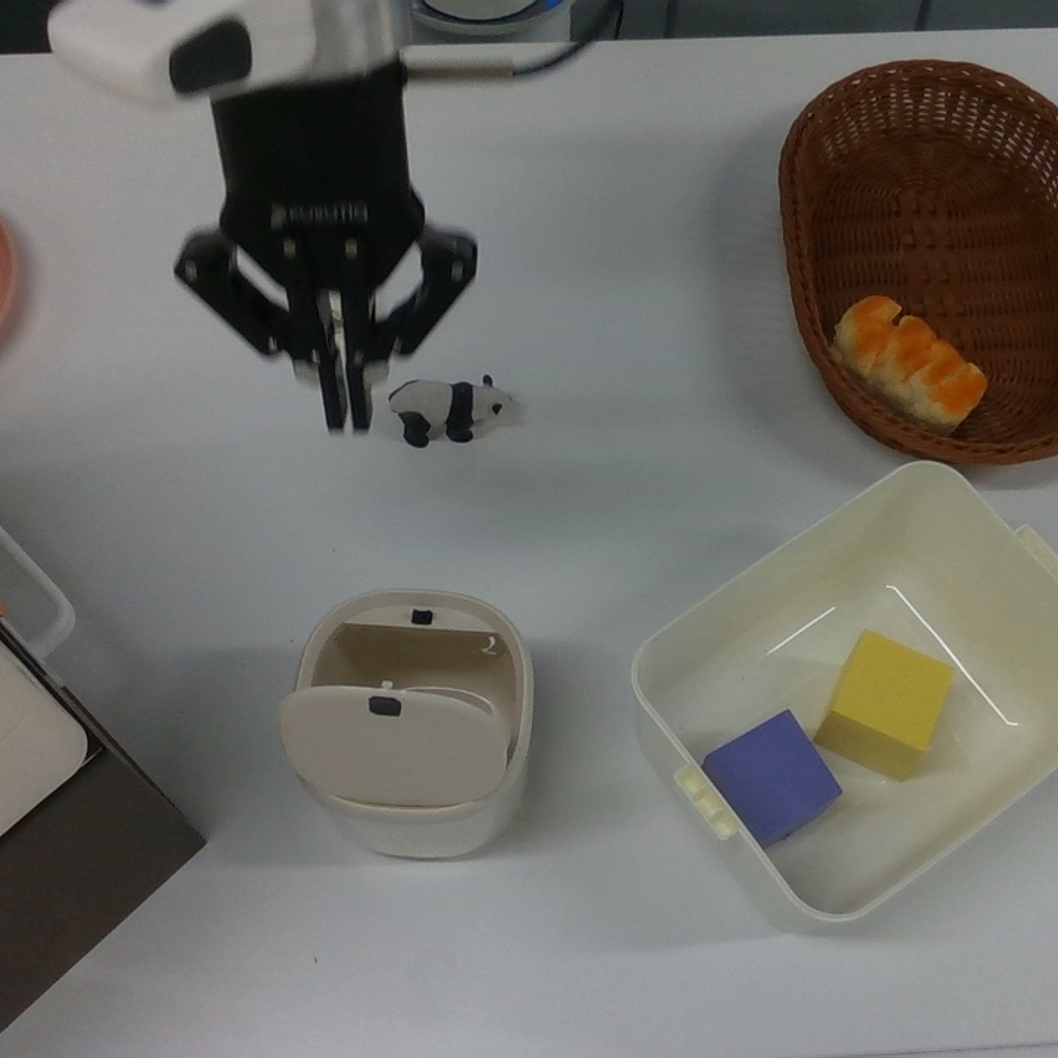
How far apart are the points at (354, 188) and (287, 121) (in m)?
0.036
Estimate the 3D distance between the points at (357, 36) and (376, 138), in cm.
4.5
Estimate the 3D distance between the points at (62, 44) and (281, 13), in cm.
7.8
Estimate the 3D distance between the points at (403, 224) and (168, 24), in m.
0.134
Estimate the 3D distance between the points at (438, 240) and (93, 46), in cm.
16.0
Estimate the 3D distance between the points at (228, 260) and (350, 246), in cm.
5.9
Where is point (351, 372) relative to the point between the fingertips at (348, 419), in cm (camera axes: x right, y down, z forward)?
0.7, -1.9, -3.0
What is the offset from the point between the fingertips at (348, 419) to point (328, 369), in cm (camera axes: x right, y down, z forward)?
-0.4, -2.0, -3.0
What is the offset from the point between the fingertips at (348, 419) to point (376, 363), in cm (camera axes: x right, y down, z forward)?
1.8, -2.3, -2.8
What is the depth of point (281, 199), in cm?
50.6
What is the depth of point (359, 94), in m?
0.487
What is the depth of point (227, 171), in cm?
52.1
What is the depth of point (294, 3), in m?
0.447
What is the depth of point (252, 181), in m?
0.506
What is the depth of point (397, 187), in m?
0.532
